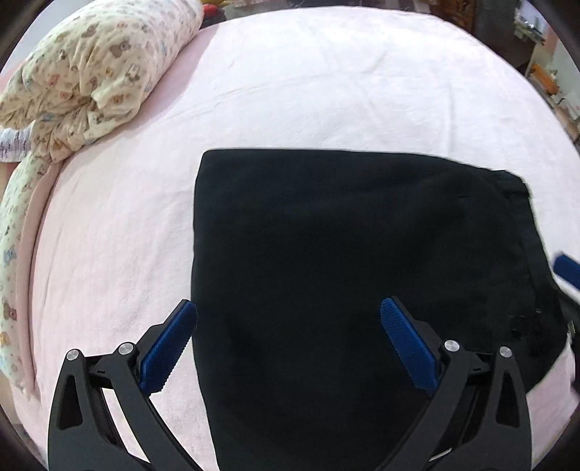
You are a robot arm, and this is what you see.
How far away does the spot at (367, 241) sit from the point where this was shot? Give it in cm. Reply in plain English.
From the lens, the spot at (367, 241) is about 16.7 cm away.
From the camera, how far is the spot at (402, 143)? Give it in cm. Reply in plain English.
Along the camera's viewing axis, the spot at (402, 143) is 21.8 cm out.
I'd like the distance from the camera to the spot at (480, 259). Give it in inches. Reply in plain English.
Relative to the camera, the spot at (480, 259) sits at a depth of 5.8 in.
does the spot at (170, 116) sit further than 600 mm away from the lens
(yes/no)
no
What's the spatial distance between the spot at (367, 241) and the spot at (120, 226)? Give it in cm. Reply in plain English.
The vector from the spot at (367, 241) to the spot at (120, 226) has a length of 28.1 cm.
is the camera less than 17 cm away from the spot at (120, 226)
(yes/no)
no
